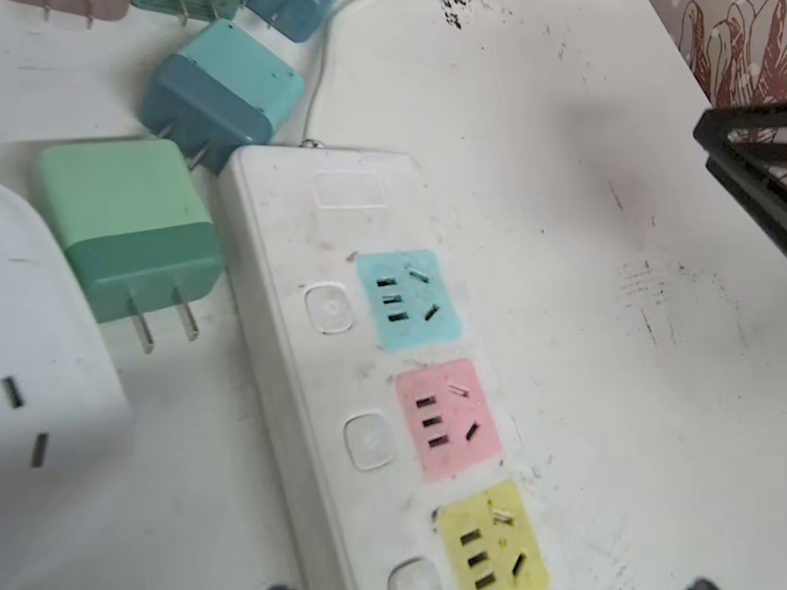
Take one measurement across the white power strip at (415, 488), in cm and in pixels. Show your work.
Real span ≈ 7.8 cm
Opposite edges: (293, 523), (519, 459)
Apparent span = √((519 - 293)² + (523 - 459)²) = 235 px
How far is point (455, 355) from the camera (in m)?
0.23
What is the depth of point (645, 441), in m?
0.30
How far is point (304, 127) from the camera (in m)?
0.28
